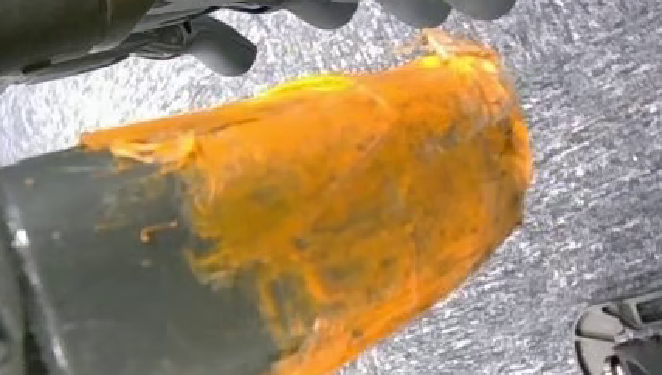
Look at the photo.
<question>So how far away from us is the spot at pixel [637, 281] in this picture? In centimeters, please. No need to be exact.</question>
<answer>about 59 centimeters</answer>
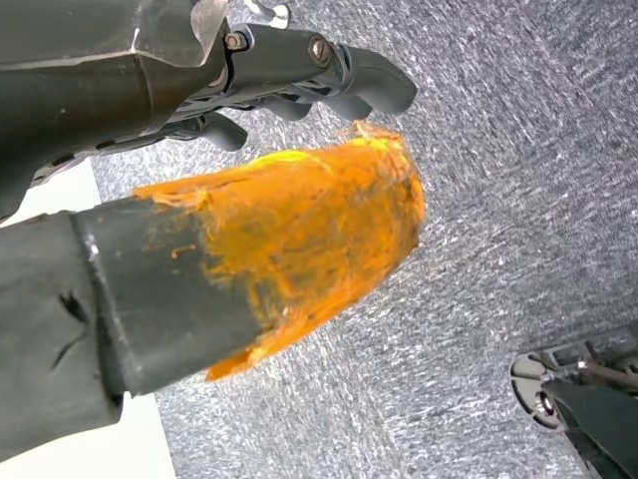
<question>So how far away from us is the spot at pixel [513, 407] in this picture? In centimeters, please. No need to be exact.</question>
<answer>about 60 centimeters</answer>
